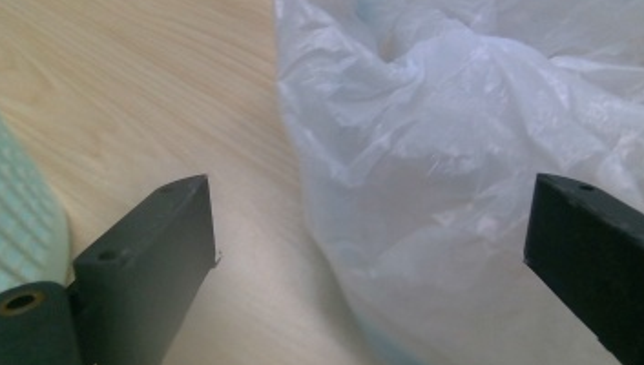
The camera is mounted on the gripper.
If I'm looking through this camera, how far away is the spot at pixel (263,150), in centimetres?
26 cm.
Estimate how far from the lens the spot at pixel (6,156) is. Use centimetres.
18 cm.
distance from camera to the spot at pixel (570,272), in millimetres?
82 mm.
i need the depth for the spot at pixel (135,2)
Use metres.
0.36 m.
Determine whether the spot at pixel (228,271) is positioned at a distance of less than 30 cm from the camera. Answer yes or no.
Yes.
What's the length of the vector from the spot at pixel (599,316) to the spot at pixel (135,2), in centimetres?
41 cm.
